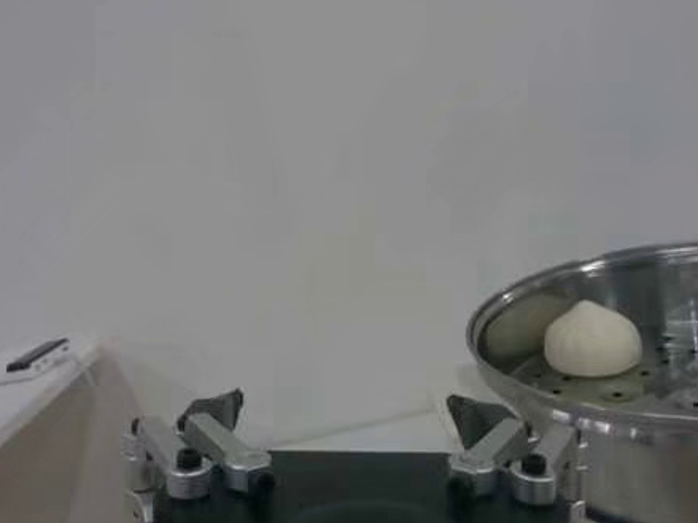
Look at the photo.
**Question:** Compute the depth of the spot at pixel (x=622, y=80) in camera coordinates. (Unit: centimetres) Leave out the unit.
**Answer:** 63.7

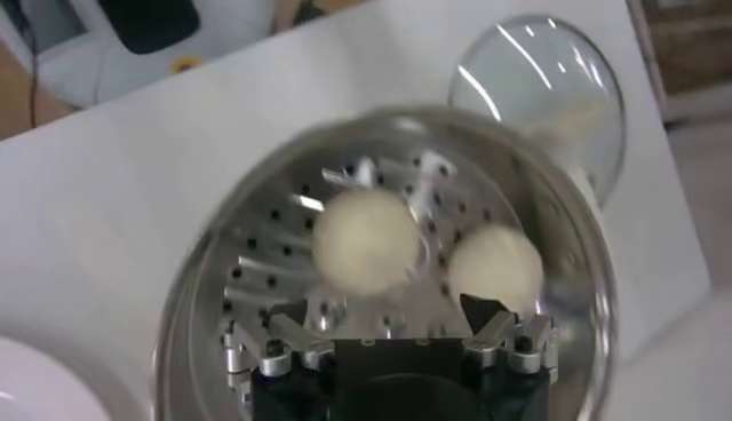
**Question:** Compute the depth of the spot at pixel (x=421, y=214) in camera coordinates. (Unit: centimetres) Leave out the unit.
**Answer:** 29.8

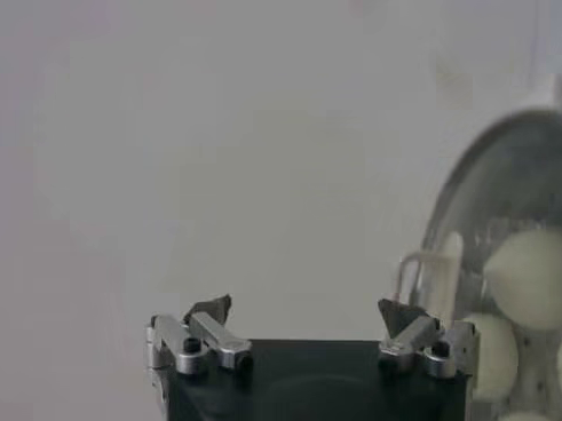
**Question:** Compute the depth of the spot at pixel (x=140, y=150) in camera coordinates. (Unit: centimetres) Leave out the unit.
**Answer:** 64.6

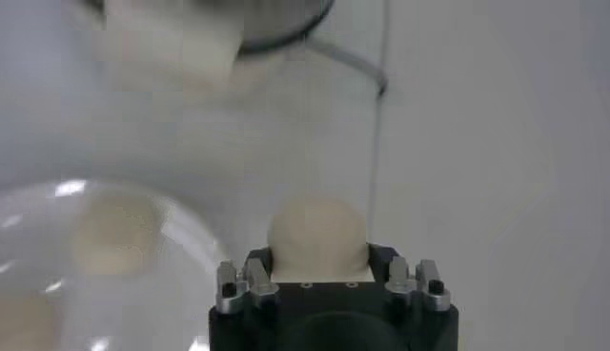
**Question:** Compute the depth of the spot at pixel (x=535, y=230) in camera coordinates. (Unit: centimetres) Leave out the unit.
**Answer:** 67.9

